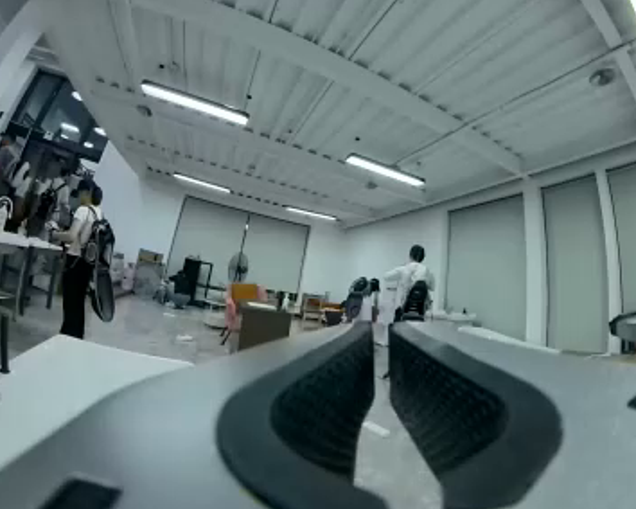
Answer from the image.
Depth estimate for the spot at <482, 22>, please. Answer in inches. 48.4 in.
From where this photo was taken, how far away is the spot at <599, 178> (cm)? 210.6 cm.
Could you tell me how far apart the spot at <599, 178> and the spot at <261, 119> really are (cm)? 440.0 cm.
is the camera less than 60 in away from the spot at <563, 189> No.
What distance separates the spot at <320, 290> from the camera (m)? 6.545 m.
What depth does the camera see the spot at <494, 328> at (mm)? 3361 mm.
